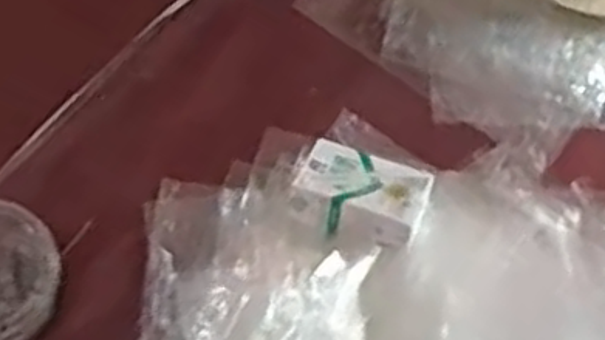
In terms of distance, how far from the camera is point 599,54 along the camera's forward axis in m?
0.931

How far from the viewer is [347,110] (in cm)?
87.5

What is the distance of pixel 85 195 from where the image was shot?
853 mm

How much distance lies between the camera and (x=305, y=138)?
0.880 meters

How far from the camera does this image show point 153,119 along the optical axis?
2.910 ft

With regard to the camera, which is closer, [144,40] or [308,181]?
[308,181]

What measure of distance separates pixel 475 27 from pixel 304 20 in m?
0.168

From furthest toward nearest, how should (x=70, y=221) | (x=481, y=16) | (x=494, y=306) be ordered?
(x=481, y=16), (x=70, y=221), (x=494, y=306)

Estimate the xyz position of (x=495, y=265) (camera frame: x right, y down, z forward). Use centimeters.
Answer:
(15.2, 7.5, 77.4)

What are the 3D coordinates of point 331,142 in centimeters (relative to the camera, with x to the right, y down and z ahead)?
(2.5, -2.3, 83.4)

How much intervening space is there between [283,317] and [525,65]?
13.65 inches

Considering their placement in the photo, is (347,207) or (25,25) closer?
(347,207)

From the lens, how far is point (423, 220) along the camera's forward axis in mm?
814

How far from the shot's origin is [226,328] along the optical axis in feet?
2.491

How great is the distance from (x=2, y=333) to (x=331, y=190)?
0.269m

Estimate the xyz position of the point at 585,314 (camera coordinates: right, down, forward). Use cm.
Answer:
(21.9, 11.2, 75.7)

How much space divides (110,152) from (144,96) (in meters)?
0.060

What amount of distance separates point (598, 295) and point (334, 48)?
1.068 ft

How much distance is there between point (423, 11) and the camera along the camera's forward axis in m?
0.950

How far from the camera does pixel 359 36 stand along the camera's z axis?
93.1 centimetres

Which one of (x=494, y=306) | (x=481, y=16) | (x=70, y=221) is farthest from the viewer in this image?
(x=481, y=16)

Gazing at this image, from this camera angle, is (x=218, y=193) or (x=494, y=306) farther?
(x=218, y=193)

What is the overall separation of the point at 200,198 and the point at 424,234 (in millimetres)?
195
